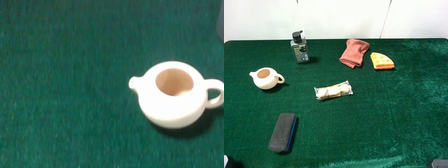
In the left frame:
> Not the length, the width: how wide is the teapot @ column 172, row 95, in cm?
8.3
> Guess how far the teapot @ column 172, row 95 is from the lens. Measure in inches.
17.4
